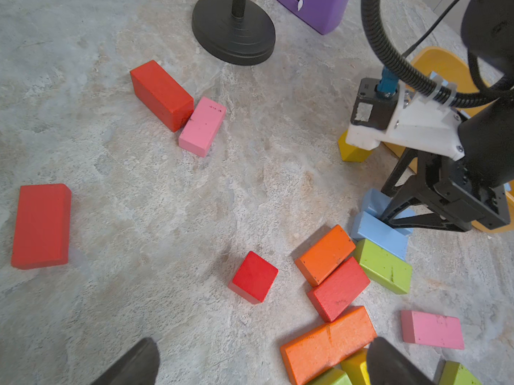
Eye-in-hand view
Input: To point directly at the long orange block at column 329, row 347, which way does the arm need to shift in the wrist camera view, upward or downward?
Output: down
Input: what is distance of the long orange block at column 329, row 347 to the camera
[centimetres] Number only.
Output: 20
Input: Relative to my fingertips, how far to the side is the long orange block at column 329, row 347 in centimetres? Number only. Use signs: + is right.
Output: +5
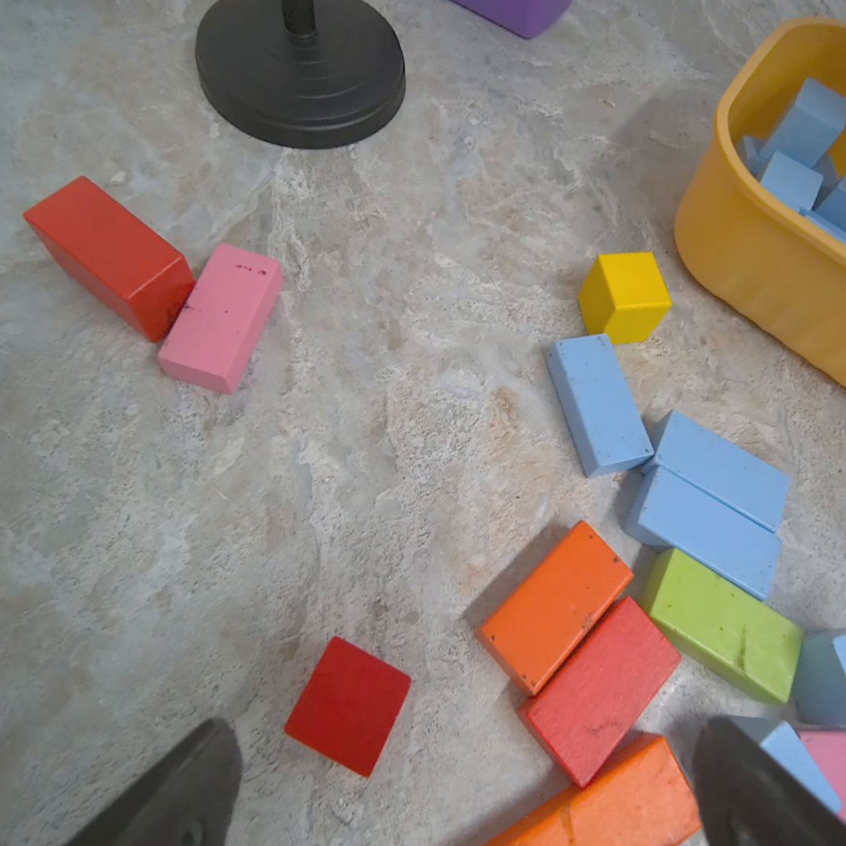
Input: what is distance of the coloured blocks at column 556, row 604 to the camera
[centimetres] Number only.
Output: 19
Input: Relative to my fingertips, how far to the side is the coloured blocks at column 556, row 604 in centimetres? Number only. Use signs: + is right.
Output: +3
